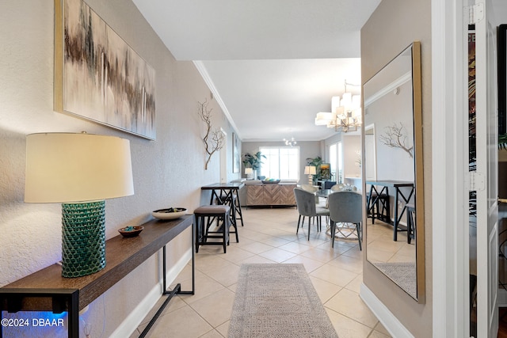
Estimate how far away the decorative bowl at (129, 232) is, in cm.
144.8
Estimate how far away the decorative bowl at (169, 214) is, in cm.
191.7
